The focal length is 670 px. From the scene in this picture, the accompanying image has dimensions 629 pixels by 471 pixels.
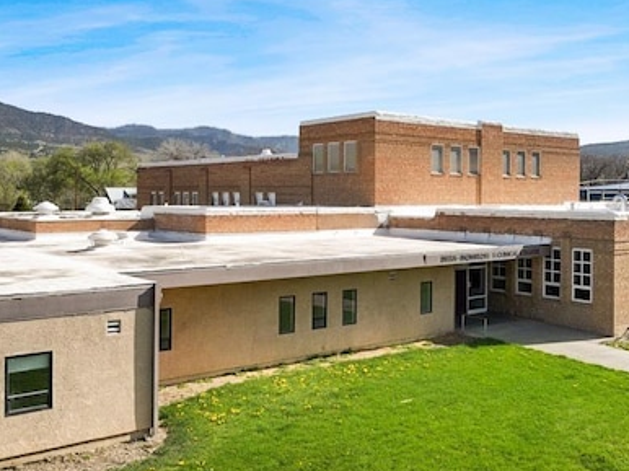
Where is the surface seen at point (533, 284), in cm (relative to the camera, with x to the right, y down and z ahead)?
(752, 169, 2256)

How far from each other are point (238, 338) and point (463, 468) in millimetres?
7500

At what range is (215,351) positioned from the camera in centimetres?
1628

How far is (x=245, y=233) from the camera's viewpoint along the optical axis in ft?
81.6

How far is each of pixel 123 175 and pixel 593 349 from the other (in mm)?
66715

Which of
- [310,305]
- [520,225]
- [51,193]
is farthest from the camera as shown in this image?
[51,193]

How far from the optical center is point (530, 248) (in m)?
21.6

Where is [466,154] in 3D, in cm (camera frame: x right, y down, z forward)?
(732, -391, 3155)

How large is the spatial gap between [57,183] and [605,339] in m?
64.7

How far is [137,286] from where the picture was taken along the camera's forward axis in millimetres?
12408

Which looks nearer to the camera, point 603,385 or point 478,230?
point 603,385

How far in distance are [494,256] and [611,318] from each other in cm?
407

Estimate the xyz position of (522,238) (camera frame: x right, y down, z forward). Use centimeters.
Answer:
(717, 12, 2265)

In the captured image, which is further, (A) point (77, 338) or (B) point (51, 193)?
(B) point (51, 193)

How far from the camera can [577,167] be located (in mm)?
36996

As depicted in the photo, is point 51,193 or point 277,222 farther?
point 51,193

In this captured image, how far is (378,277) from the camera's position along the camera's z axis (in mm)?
19214

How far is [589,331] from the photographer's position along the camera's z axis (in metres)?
20.6

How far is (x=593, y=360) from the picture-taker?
17.2m

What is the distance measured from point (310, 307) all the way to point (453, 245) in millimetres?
7035

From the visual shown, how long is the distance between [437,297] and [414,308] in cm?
112

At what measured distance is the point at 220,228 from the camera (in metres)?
24.5

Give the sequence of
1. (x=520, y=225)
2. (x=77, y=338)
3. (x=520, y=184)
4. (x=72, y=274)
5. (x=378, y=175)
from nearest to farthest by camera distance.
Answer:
1. (x=77, y=338)
2. (x=72, y=274)
3. (x=520, y=225)
4. (x=378, y=175)
5. (x=520, y=184)
